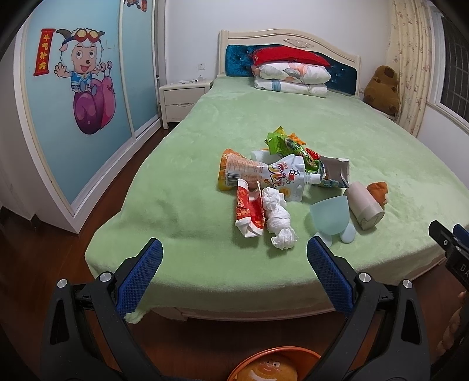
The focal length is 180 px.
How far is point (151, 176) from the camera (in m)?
0.34
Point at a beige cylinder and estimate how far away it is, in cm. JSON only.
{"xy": [368, 213], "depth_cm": 22.7}
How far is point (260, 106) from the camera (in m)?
0.80
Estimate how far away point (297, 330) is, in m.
0.49
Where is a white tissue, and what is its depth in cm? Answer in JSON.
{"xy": [279, 220], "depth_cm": 23.5}
